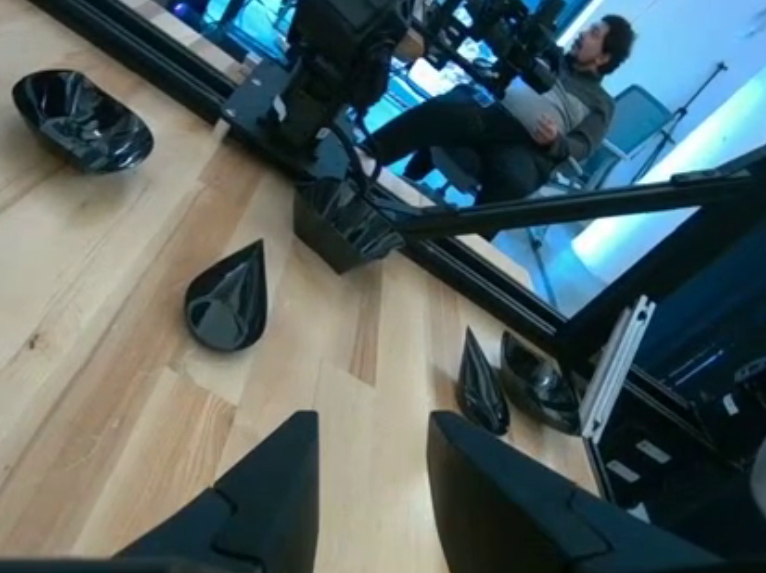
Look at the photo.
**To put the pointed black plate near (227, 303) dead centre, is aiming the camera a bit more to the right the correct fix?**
no

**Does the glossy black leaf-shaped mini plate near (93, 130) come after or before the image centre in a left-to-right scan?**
before

